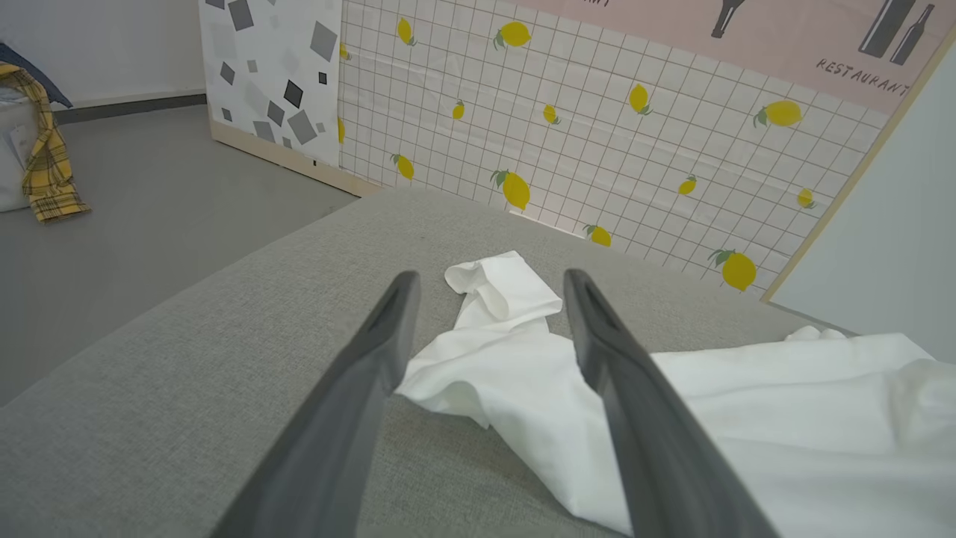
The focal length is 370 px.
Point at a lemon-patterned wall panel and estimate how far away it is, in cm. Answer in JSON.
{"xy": [597, 112], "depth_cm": 84.5}
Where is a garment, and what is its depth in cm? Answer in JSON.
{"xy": [747, 418], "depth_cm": 24.7}
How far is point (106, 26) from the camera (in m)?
1.162
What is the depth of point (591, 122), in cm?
86.1
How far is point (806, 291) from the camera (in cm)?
99.6
